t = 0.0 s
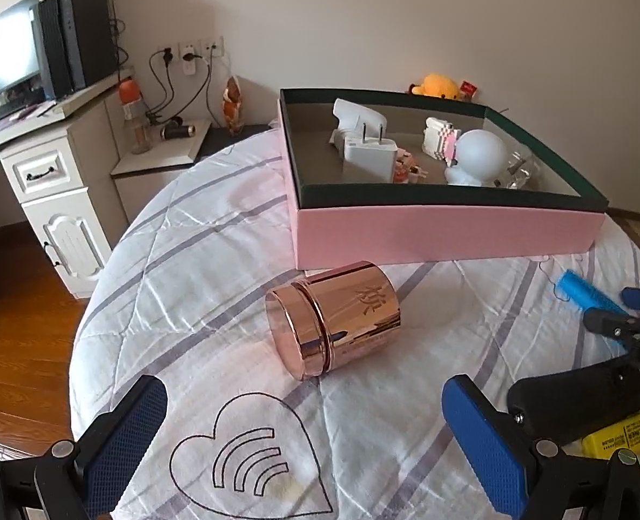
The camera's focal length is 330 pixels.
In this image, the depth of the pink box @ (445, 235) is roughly 8.2 in.
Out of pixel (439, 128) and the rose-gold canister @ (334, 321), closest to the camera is the rose-gold canister @ (334, 321).
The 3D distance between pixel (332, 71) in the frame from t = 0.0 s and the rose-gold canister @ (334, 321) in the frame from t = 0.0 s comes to 50.1 in.
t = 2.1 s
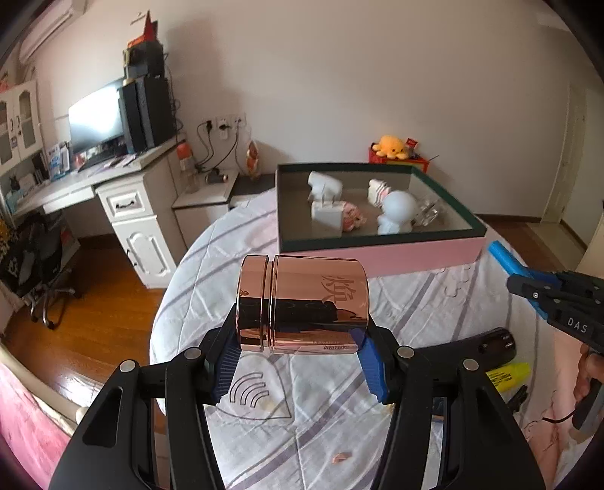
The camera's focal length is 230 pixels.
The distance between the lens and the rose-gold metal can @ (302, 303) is 3.6 in.
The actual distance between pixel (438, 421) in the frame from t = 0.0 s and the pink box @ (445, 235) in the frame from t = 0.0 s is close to 4.7 in.
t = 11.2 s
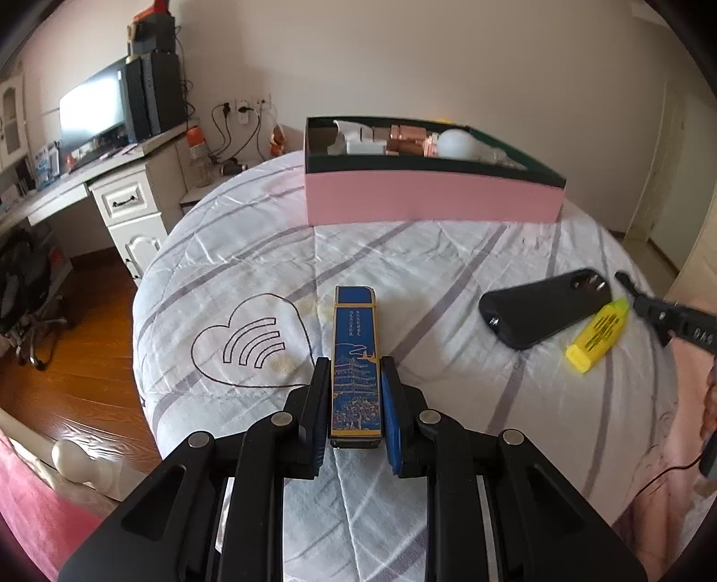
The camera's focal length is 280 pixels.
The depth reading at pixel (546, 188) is 8.7 in.
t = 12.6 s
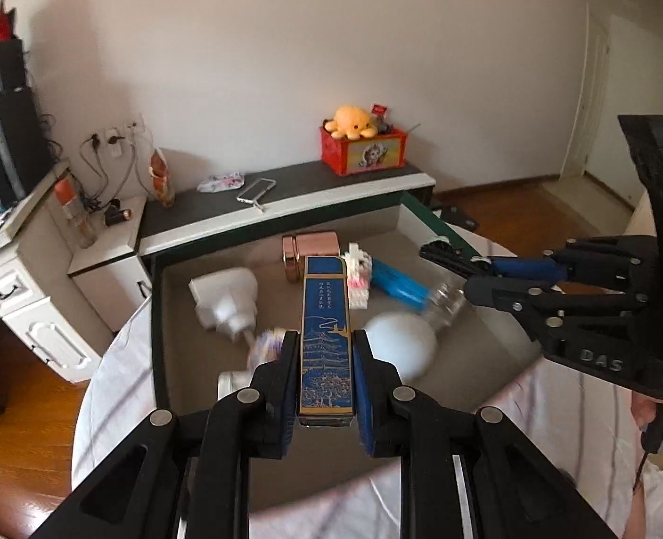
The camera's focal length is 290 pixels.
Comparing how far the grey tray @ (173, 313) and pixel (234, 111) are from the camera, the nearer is the grey tray @ (173, 313).
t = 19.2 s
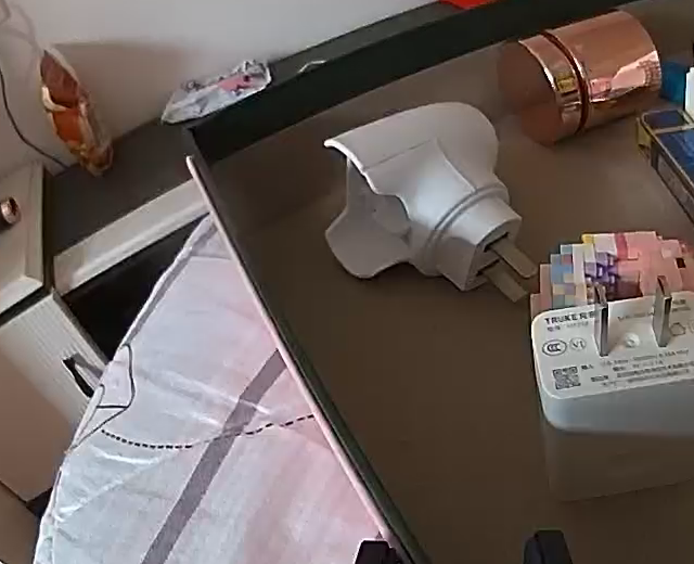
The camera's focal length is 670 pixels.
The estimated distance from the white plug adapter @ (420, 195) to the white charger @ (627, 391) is 3.6 in.
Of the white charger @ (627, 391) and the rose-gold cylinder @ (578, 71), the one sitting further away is the rose-gold cylinder.
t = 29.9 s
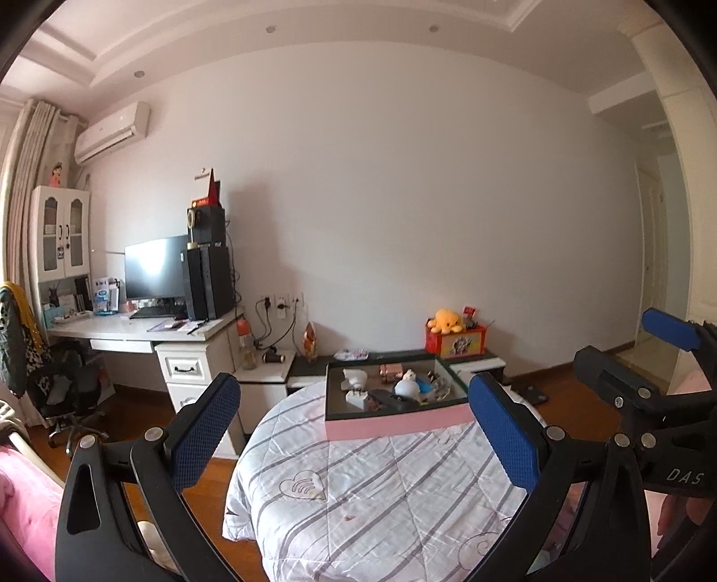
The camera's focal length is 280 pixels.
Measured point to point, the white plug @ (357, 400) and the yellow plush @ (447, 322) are 42.6 in apart.
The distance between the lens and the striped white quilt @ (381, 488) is 12.5 in.
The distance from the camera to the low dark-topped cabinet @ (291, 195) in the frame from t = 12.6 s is 40.4 in.
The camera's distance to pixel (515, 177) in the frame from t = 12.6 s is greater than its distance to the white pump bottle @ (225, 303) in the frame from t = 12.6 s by 69.5 in.
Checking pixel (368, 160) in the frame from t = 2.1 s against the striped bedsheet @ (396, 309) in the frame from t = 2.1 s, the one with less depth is the striped bedsheet @ (396, 309) in the frame from t = 2.1 s.
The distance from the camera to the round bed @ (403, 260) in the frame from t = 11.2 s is 7.4 in.
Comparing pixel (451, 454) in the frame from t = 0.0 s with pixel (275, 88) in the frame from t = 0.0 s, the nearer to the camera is pixel (451, 454) in the frame from t = 0.0 s.
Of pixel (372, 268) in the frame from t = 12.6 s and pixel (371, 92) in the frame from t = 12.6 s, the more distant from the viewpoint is pixel (371, 92) in the frame from t = 12.6 s.
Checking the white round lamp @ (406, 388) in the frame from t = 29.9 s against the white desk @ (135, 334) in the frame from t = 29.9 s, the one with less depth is the white round lamp.
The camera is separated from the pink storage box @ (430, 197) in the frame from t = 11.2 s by 8.6 in.
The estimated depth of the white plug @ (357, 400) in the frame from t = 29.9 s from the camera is 19.8 in.
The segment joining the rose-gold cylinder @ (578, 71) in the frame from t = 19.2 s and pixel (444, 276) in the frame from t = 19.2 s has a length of 3.8 in.
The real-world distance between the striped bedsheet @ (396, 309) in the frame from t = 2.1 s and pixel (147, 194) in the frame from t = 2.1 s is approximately 38.3 in.
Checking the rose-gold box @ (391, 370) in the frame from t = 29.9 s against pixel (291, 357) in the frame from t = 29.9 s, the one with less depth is the rose-gold box @ (391, 370) in the frame from t = 29.9 s.
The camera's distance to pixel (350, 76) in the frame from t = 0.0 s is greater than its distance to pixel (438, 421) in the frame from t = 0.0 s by 40.9 in.
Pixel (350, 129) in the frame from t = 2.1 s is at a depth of 47.7 in.
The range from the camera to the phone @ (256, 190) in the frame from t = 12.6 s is 41.0 in.
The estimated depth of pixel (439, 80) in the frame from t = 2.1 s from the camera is 38.6 in.
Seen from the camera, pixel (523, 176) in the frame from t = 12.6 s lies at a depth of 80.1 in.
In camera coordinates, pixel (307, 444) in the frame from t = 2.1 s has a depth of 4.9 in.
